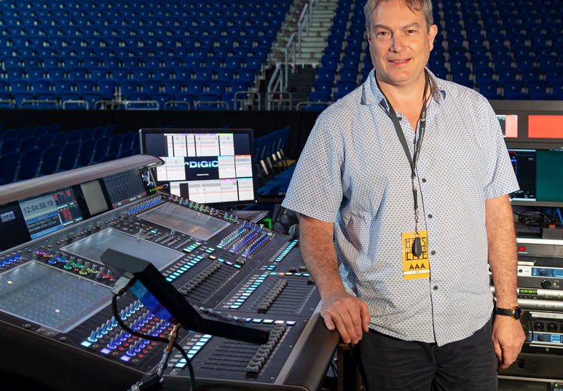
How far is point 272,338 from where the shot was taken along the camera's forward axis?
1.52m

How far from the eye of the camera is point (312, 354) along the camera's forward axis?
147cm

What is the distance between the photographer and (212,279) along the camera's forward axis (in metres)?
1.93

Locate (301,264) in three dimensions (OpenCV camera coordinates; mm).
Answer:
(63, 215, 2203)

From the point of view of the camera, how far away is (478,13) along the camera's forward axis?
43.6 ft

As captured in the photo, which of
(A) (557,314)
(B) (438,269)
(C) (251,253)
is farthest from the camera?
(A) (557,314)

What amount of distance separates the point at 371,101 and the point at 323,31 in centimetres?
1263

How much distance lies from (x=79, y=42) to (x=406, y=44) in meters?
12.3

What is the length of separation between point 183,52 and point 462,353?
1123cm

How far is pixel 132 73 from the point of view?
11639 mm

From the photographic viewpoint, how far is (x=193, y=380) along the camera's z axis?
4.19ft

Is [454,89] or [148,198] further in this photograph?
[148,198]

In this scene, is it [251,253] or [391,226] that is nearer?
[391,226]

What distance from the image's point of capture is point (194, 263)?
1.98 m

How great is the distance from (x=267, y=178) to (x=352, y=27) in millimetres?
5990

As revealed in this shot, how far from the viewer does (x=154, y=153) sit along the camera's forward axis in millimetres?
3053

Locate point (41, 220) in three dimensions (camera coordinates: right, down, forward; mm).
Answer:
(-596, 62, 1749)

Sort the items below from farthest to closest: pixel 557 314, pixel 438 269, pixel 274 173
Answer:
pixel 274 173 → pixel 557 314 → pixel 438 269

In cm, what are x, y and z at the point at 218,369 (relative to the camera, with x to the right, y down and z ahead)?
(-12, 34, 138)

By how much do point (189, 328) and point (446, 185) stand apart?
2.53 ft

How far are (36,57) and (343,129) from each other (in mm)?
11556

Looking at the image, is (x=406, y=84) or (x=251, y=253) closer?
(x=406, y=84)

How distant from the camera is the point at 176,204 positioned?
8.04ft
